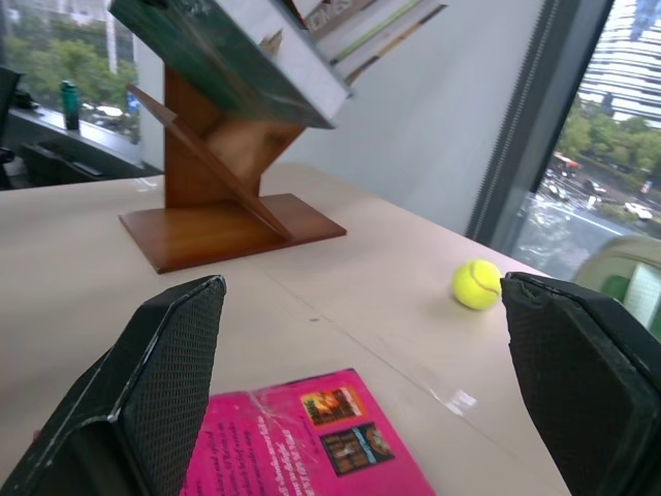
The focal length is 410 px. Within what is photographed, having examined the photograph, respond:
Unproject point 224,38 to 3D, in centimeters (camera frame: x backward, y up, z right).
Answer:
(-33.7, 17.4, -8.6)

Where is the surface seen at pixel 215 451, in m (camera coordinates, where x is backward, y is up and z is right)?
(-0.250, -0.127, -0.069)

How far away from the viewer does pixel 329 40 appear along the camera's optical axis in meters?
0.434

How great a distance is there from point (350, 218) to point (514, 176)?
1.155 feet

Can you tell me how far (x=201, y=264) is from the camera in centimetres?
47.9

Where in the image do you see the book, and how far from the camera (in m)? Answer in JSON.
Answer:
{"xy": [238, 52], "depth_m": 0.348}

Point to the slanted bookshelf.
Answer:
(222, 202)

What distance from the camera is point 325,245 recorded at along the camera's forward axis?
575 mm

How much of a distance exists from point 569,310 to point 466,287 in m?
0.416

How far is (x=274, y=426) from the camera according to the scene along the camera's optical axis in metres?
0.272

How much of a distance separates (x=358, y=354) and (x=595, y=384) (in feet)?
1.080

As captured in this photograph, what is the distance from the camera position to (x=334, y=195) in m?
0.775

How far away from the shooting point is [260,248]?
0.523 metres

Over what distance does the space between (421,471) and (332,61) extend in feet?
1.339

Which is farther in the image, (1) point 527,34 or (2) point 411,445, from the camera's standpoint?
(1) point 527,34

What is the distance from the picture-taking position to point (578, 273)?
38.0 centimetres

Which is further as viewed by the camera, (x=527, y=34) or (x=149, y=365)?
(x=527, y=34)

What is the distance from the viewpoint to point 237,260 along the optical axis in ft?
1.643

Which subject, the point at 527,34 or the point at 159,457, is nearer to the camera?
the point at 159,457
